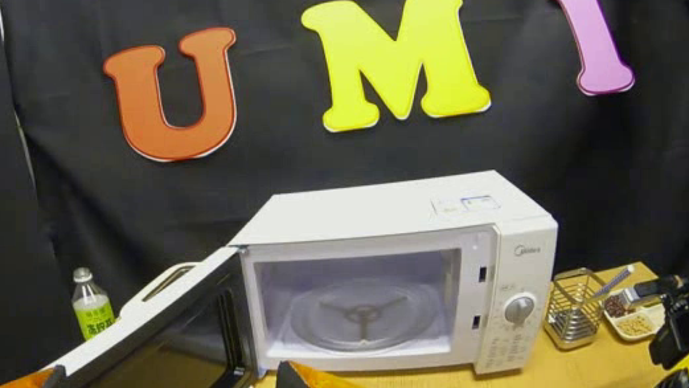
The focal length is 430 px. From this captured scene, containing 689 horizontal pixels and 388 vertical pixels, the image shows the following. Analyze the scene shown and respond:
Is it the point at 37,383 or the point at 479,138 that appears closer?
the point at 37,383

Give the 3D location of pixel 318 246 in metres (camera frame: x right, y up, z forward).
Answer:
(-0.028, -0.067, 0.475)

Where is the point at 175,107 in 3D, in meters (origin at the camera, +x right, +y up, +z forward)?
(-0.337, 0.202, 0.792)

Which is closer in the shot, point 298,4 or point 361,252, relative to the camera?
point 361,252

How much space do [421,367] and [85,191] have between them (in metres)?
0.783

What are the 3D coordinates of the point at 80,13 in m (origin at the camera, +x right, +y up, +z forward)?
(-0.561, 0.478, 0.738)

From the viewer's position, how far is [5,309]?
27.29 inches

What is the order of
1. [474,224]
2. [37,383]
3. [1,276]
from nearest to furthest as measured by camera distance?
1. [37,383]
2. [474,224]
3. [1,276]

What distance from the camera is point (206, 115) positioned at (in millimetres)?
796

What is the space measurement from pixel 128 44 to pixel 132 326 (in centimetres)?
72.8

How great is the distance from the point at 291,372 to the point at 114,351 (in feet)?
0.730

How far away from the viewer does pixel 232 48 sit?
78.0 centimetres

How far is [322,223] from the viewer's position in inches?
21.18

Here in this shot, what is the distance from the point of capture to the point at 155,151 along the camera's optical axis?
80.3 cm

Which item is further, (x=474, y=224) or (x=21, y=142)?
(x=21, y=142)

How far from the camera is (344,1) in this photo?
2.540 feet

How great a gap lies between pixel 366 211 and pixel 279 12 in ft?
1.642

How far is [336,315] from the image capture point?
63.1 cm

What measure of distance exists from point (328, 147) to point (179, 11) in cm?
44.7

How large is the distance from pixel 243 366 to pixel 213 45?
66.7 centimetres

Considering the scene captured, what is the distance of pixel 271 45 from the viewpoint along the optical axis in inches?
30.91

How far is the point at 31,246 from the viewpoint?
0.764 metres

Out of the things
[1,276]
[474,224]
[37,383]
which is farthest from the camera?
[1,276]
